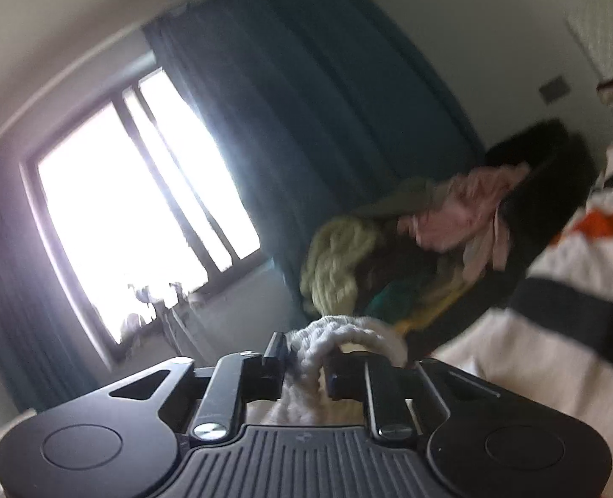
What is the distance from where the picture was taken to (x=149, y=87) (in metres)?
1.574

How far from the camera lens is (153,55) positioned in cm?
150.7

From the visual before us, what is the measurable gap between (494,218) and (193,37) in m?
1.752

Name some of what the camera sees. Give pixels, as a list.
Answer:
- bright window [131,232]

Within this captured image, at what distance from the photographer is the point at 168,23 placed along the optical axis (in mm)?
1432

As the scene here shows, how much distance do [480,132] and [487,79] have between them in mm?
358

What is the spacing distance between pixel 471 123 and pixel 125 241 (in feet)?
6.831

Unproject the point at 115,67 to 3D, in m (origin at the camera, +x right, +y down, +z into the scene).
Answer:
(-1.144, -1.117, 1.437)

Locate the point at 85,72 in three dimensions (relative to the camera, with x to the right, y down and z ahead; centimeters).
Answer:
(-138.1, -114.0, 141.0)

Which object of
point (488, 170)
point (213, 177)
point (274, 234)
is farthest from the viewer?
point (213, 177)

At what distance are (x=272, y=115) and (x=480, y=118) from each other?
1.169 m

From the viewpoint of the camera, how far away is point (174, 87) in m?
1.534

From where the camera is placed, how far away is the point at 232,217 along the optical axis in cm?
157.8

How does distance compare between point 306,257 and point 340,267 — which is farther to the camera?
point 306,257

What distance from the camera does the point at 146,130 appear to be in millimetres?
1563

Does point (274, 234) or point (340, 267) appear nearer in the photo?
point (340, 267)

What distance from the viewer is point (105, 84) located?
1486mm

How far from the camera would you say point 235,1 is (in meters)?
1.475
